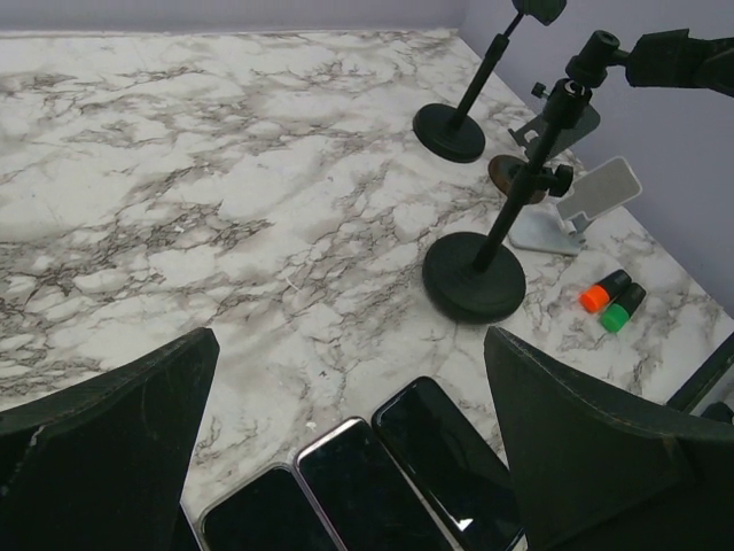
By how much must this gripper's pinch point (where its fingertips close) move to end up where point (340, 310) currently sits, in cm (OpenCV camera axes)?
(-2.3, 1.0, 29.0)

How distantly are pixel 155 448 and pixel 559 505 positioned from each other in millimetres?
92

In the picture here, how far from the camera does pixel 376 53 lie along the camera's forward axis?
72.9 cm

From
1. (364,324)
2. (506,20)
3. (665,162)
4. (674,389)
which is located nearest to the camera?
(364,324)

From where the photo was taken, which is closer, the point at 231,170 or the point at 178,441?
the point at 178,441

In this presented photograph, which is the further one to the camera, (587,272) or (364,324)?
(587,272)

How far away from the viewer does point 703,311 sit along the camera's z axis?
63.7cm

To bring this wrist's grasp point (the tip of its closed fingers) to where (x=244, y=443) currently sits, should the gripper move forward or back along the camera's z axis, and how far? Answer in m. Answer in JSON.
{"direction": "forward", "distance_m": 0.196}

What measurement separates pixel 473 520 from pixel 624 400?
12.73 inches

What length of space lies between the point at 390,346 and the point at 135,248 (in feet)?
0.823

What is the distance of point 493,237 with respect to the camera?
1.452ft

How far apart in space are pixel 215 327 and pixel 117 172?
7.69 inches

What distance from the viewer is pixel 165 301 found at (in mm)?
386

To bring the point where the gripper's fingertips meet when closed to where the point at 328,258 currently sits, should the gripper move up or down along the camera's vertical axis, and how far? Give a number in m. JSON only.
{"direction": "up", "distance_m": 0.042}

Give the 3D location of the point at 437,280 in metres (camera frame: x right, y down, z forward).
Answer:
(0.069, -0.001, 0.464)

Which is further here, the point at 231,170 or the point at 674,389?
the point at 674,389

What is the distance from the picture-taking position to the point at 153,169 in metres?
0.458

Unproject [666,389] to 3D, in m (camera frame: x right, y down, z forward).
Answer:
(0.351, 0.129, 0.527)

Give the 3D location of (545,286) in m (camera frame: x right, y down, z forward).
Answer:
(0.216, 0.006, 0.555)

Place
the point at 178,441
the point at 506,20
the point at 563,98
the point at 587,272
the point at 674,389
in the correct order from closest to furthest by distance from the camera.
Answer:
the point at 178,441 < the point at 563,98 < the point at 674,389 < the point at 587,272 < the point at 506,20

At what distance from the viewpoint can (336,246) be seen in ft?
1.576

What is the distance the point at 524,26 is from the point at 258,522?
86.3cm

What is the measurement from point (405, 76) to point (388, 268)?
39.2 centimetres

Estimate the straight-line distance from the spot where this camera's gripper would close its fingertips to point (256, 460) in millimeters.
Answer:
240

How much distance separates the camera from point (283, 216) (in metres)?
0.480

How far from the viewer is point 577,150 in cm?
78.0

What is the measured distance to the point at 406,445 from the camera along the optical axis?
37.5 cm
